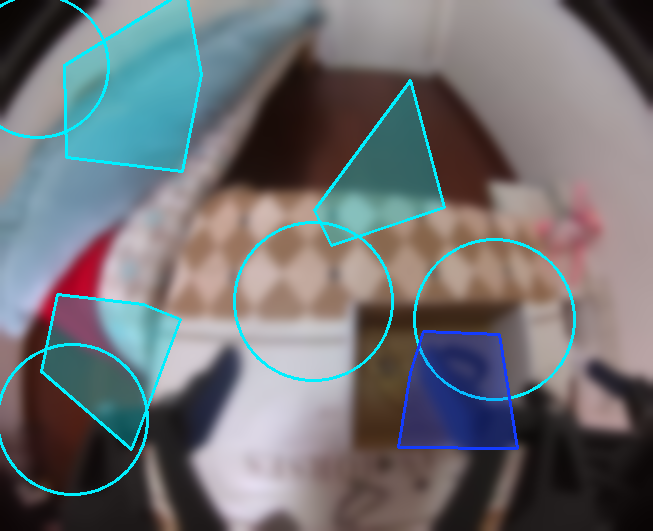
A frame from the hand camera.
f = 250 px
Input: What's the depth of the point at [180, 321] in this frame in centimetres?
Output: 26.7 cm
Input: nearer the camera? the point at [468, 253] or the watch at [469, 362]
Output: the watch at [469, 362]
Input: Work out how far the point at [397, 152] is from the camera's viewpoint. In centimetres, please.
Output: 103.7 cm
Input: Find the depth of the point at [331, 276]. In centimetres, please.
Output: 28.7 cm
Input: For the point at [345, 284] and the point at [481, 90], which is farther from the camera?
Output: the point at [481, 90]
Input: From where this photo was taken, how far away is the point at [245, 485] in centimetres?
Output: 18.9 cm
